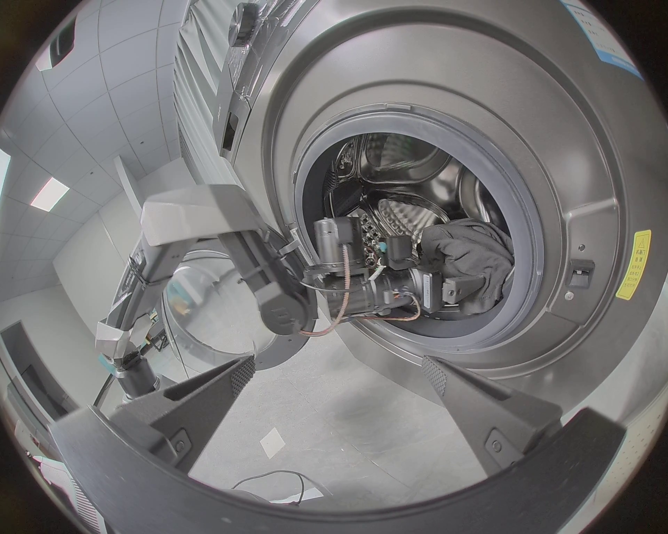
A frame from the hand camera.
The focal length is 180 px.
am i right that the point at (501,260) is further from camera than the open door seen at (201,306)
Nope.
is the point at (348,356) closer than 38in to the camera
Yep.
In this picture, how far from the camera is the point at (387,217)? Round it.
About 52cm.
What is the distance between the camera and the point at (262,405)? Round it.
About 60cm.
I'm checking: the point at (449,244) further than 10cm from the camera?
Yep.
